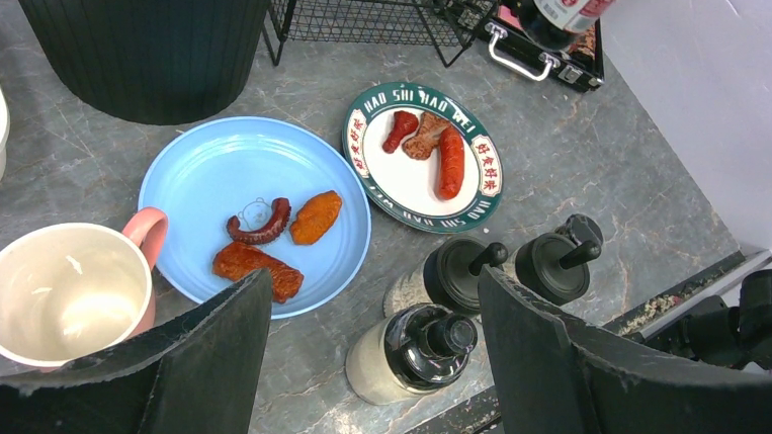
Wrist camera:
which direction does the green-rimmed plate @ 397,176 need to go to line up with the gripper, right or left as seen in the picture?
A: left B: right
A
Across the image, toward the pink-handled mug, which way does the shaker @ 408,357 need to go? Left or right?
A: left B: right
A
Where is the shaker relative to the blue plate @ 241,161 in the image, left or right?
A: right B: left
A
